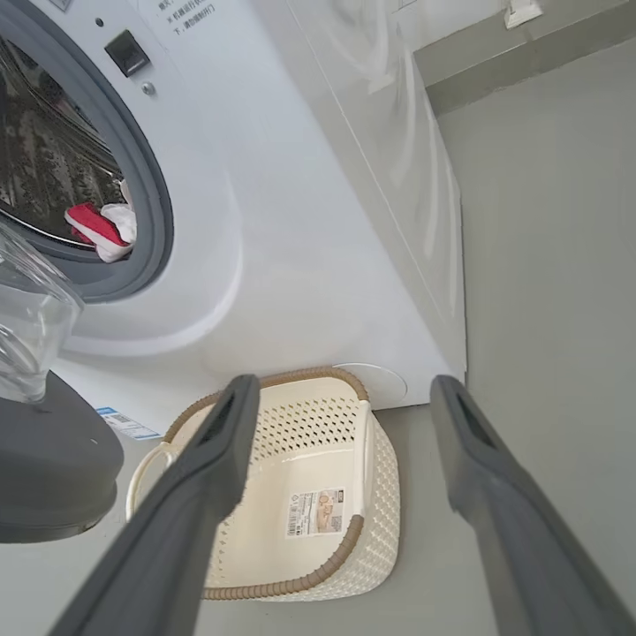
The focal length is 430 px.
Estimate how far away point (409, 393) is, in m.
0.514
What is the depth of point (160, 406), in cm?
65.1
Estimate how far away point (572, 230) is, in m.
0.585
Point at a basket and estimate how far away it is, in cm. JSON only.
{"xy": [306, 540], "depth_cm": 50.0}
